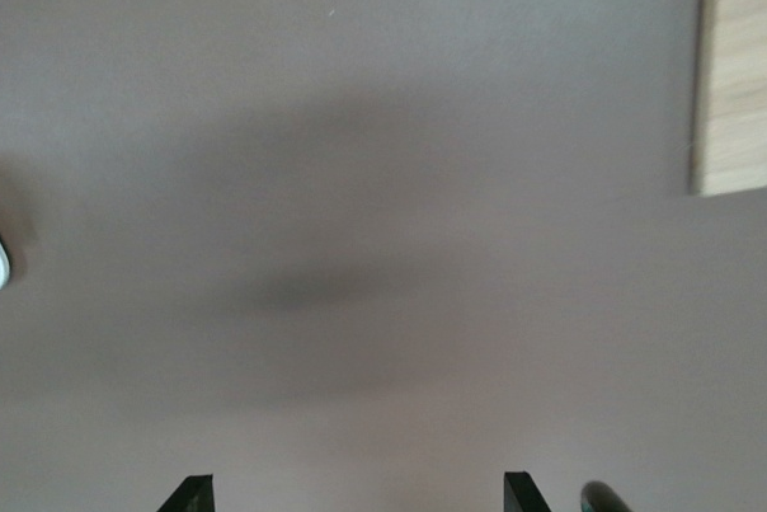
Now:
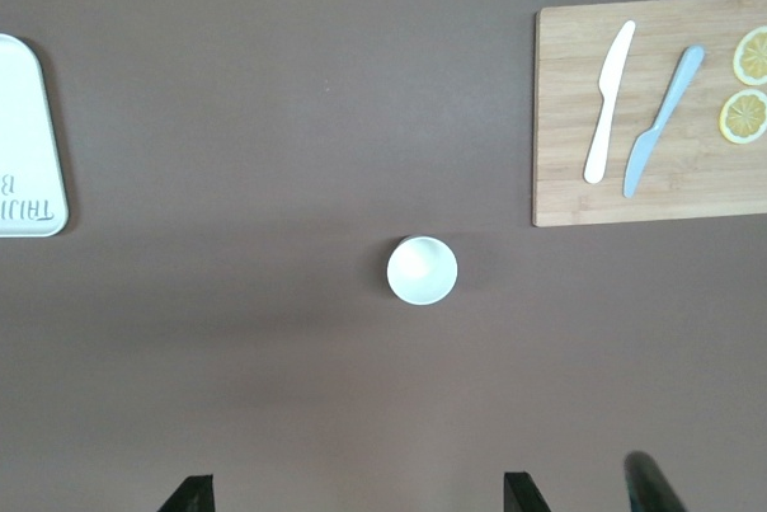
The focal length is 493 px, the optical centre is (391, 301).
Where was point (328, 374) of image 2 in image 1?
[390, 425]
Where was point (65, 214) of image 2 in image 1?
[2, 260]
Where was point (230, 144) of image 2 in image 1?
[197, 128]
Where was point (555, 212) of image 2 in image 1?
[739, 169]
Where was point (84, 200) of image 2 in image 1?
[22, 237]
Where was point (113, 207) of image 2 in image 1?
[62, 243]
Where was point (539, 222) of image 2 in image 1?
[707, 190]
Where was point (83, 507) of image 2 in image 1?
out of view
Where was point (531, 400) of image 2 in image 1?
[682, 438]
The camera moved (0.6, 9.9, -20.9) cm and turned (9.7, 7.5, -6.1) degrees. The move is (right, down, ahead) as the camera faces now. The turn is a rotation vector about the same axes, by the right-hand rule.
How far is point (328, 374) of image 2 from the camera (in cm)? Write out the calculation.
Match in image 1: (390, 425)
Lens distortion: small
Without the rotation = (390, 425) rotated by (-9.7, -7.5, 6.1) degrees = (304, 516)
Parallax in y = 516 − 374 = 142 px
Pixels from centre = 516 − 301 = 215 px
Depth = (focal length × move down − pixels from centre × move ahead) / parallax = (493 × 9.9 − 215 × (-20.9)) / 142 = (4880.7 − (-4493.5)) / 142 = 9374.2 / 142 = 66.0 cm
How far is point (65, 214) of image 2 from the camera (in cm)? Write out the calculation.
Match in image 1: (2, 260)
Lens distortion: small
Without the rotation = (2, 260) rotated by (-9.7, -7.5, 6.1) degrees = (-109, 294)
Parallax in x = -109 − 65 = -174 px
Pixels from centre = -109 − 391 = -500 px
Depth = (focal length × move right − pixels from centre × move ahead) / parallax = (493 × 0.6 − (-500) × (-20.9)) / (-174) = (295.8 − 10450) / (-174) = -10154.2 / (-174) = 58.4 cm
